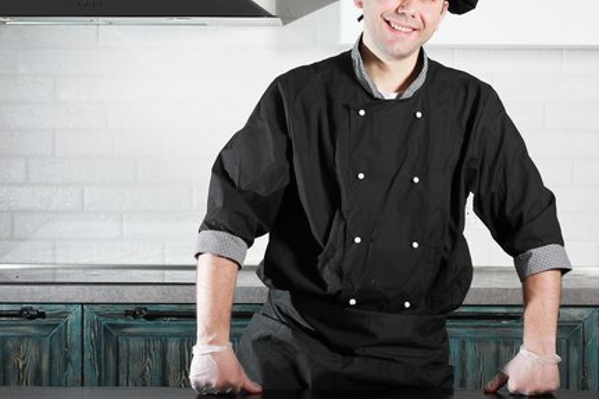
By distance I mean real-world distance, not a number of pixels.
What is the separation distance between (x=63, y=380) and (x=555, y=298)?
187cm

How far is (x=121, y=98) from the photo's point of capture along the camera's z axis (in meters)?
4.69

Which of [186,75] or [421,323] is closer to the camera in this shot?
[421,323]

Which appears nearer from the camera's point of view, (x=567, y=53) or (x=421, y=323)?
(x=421, y=323)

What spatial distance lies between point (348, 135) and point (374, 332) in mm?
440

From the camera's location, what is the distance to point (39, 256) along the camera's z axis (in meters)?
4.73

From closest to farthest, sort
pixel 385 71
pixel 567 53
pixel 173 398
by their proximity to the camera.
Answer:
pixel 173 398 < pixel 385 71 < pixel 567 53

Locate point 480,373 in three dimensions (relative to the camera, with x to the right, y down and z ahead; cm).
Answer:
(56, 54, 408)

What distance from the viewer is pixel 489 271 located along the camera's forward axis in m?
4.66

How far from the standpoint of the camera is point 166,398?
2470mm

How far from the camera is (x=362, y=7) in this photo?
299cm

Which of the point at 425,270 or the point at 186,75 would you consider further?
the point at 186,75

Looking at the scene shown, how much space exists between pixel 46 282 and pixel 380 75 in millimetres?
1758

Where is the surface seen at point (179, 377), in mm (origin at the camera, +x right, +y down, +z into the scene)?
(-370, 551, 4089)

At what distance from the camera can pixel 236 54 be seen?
4.66 metres

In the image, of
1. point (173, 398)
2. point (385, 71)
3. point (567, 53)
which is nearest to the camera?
point (173, 398)

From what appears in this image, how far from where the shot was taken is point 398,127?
292 cm

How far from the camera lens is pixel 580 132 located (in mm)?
4662

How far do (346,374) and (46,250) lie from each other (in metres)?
2.18

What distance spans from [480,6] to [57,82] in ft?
5.00

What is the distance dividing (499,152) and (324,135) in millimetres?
394

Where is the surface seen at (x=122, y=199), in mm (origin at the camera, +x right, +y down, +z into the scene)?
(-630, 0, 4712)

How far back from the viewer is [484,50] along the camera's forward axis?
4.64 m
